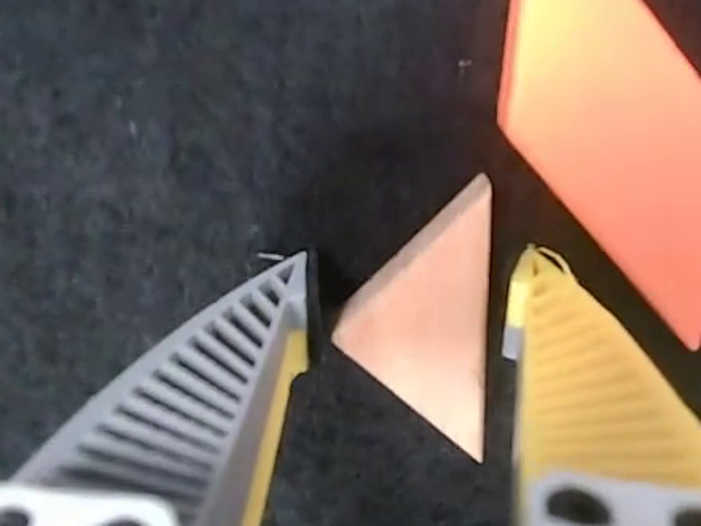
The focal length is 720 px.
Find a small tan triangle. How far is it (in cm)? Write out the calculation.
Position in the image: (422, 319)
Edges: (342, 311), (485, 317)
Size in pixels = √((485 − 342)² + (317 − 311)²) = 143 px
Real size ≈ 2.3 cm
Depth = focal length × real size ÷ size in pixels = 720 × 2.3 ÷ 143 = 11.6 cm
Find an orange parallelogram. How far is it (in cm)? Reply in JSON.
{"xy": [617, 136], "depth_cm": 10.3}
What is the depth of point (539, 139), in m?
0.103
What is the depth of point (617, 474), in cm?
8.0
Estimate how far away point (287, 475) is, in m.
0.131
